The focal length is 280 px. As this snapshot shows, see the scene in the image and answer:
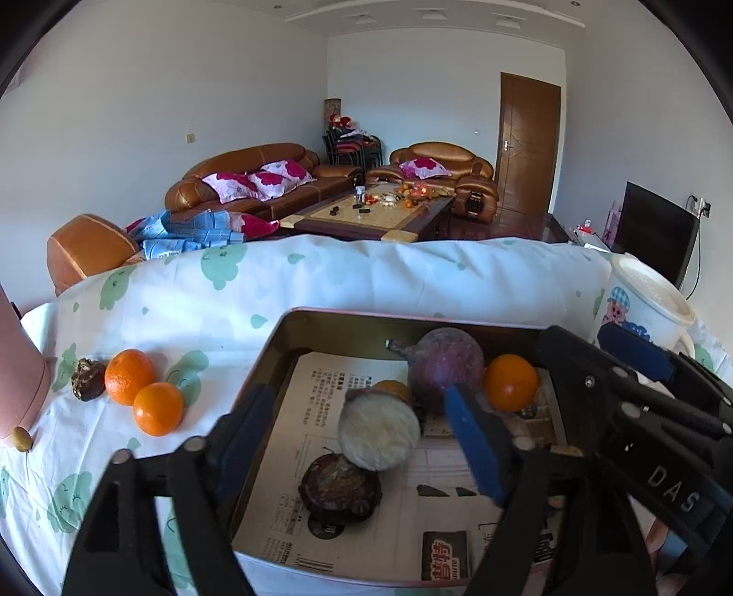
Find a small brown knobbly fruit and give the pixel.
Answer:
(88, 379)

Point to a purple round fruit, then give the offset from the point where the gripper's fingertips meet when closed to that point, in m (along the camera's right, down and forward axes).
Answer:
[447, 367], offset (0.048, -0.006, 0.012)

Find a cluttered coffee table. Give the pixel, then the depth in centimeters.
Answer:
(367, 216), 149.4 centimeters

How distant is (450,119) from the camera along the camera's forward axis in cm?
308.1

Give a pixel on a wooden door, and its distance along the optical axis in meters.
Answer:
[529,142], 2.830 meters

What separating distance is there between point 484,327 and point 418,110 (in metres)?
4.23

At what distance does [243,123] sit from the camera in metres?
2.40

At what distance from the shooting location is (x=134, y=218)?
5.577 feet

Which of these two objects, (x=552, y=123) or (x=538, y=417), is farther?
(x=552, y=123)

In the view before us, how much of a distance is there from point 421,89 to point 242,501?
4435 mm

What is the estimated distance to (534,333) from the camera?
0.17 metres

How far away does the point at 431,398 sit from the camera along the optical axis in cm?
14.4

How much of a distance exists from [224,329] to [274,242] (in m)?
0.09

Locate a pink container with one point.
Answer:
(21, 381)

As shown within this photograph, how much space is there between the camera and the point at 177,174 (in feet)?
6.42

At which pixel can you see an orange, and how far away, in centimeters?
(511, 383), 14.8 centimeters

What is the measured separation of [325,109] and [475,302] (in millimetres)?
4645

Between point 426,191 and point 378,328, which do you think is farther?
point 426,191

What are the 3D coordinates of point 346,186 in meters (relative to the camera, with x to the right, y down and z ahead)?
(-0.129, -1.412, 2.901)

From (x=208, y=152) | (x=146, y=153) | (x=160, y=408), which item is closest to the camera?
(x=160, y=408)

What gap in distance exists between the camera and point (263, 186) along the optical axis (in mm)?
2162

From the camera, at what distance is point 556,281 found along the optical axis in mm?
222

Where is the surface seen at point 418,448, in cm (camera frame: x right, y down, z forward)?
(3.5, 7.9, 14.9)
